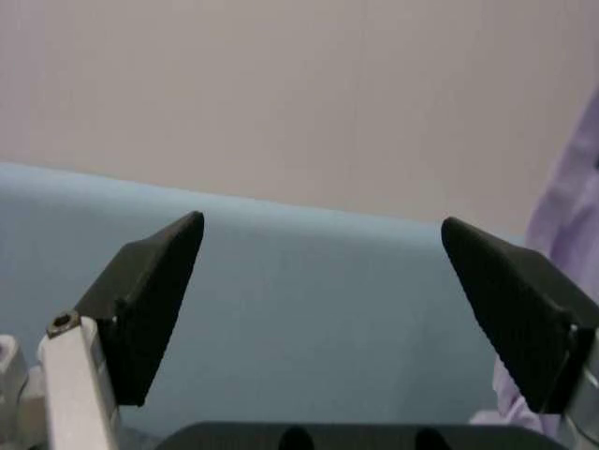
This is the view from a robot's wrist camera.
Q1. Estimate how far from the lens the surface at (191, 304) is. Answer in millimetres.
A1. Around 627 millimetres.

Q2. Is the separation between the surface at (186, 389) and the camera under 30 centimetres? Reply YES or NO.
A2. NO.

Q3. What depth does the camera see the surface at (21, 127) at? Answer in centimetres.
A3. Around 62.9 centimetres.

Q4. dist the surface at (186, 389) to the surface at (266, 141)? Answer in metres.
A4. Around 0.433 metres.

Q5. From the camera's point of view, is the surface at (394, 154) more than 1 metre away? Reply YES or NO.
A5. NO.

